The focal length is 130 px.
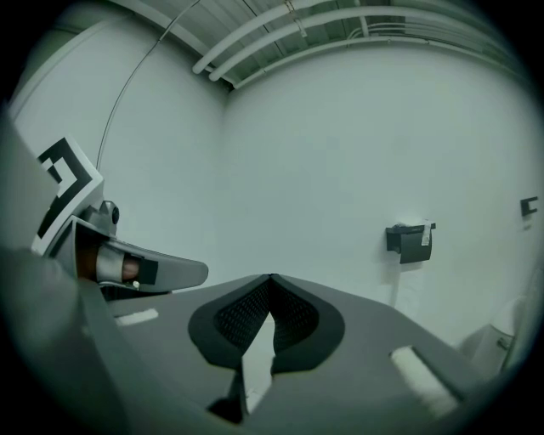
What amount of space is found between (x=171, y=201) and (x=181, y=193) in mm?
90

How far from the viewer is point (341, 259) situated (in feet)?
1.67

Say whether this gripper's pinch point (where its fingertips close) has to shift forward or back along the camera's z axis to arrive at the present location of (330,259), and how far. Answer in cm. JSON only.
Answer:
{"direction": "forward", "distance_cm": 42.7}

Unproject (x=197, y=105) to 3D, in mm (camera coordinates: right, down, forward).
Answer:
(-634, -931, 797)

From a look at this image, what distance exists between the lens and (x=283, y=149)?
0.69 meters

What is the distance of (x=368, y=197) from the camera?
474 millimetres

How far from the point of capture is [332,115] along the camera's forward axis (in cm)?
55.9

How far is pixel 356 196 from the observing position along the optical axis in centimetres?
49.9

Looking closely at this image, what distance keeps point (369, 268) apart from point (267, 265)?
50.2 cm

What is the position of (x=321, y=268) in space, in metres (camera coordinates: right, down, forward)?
(0.227, 0.246, 0.547)

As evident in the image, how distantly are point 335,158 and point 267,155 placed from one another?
0.40 meters

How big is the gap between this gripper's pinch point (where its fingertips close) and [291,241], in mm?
540

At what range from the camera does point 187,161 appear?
765 millimetres

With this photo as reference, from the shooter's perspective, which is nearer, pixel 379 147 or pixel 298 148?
pixel 379 147

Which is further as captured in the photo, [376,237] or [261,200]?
[261,200]

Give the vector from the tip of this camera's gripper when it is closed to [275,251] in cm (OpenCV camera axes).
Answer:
(2.4, 13.6, 56.1)

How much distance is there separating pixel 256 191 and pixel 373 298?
32.18 inches

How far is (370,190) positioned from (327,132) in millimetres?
364

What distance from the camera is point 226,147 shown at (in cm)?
95.0

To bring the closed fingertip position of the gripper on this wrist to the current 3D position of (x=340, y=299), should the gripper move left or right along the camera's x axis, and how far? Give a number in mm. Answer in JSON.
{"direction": "right", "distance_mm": 48}

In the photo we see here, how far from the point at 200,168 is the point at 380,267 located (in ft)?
3.99

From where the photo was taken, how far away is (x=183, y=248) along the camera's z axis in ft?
2.32

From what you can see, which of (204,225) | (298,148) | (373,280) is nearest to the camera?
(373,280)

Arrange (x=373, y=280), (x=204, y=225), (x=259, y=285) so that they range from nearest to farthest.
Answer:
(x=259, y=285) → (x=373, y=280) → (x=204, y=225)

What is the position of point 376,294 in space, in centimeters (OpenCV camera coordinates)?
(45.2, 34.2, 41.4)

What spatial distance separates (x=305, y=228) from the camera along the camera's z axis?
601 millimetres

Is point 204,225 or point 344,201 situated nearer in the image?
point 344,201
